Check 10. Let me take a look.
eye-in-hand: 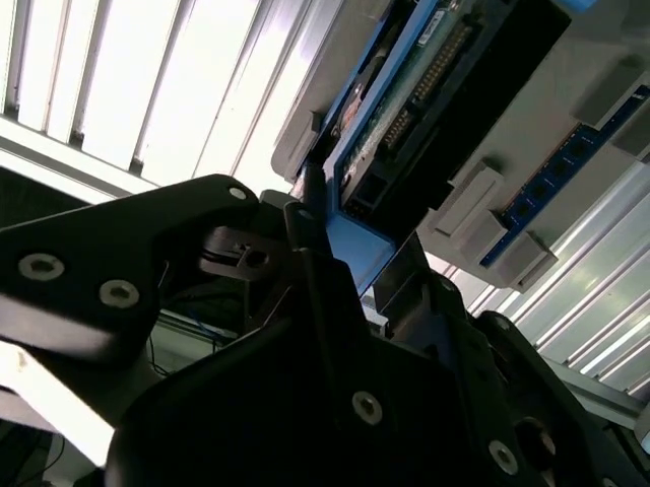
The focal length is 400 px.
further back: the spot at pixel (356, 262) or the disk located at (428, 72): spot at pixel (356, 262)
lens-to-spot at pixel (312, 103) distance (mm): 242
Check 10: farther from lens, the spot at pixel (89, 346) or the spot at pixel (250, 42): spot at pixel (250, 42)
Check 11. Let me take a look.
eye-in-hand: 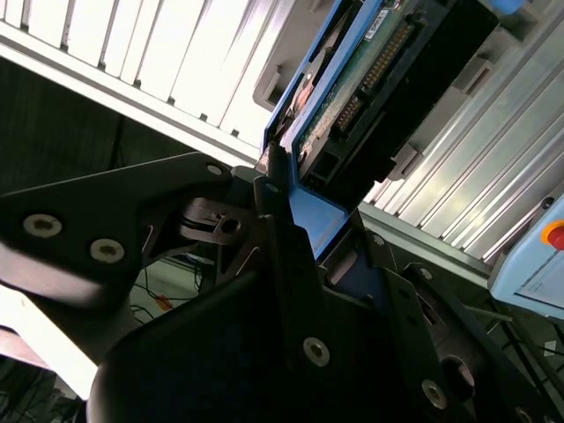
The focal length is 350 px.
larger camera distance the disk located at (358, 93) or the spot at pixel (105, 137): spot at pixel (105, 137)
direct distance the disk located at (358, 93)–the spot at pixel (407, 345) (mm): 81
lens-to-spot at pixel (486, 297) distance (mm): 1603
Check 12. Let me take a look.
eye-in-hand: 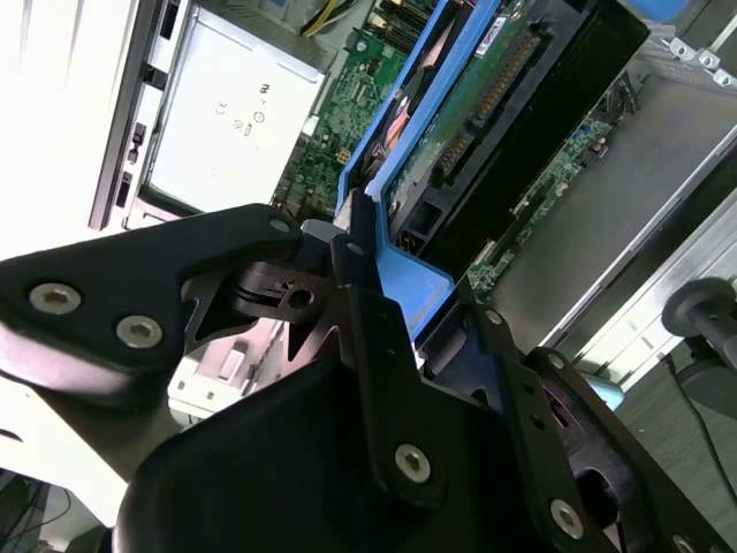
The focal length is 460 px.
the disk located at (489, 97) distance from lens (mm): 123
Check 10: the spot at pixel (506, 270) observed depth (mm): 289
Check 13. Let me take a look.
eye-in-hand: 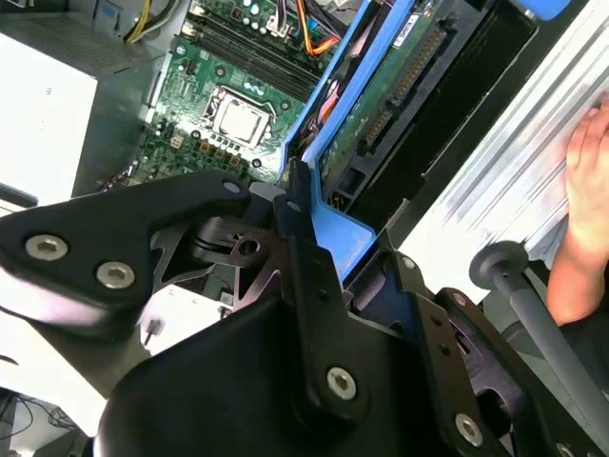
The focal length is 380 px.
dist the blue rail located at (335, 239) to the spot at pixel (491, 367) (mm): 62
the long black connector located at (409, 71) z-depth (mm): 120
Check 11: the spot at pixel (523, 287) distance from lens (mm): 481
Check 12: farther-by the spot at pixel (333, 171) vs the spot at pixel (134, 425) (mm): 374
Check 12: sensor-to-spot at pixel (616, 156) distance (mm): 397
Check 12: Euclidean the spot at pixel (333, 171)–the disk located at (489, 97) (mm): 328
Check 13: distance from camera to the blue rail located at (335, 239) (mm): 135
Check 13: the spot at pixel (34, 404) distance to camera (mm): 1845
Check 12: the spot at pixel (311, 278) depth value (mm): 106
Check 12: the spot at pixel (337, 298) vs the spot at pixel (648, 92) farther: spot at pixel (648, 92)
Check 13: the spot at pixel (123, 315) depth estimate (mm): 64
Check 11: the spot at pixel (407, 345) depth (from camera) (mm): 79
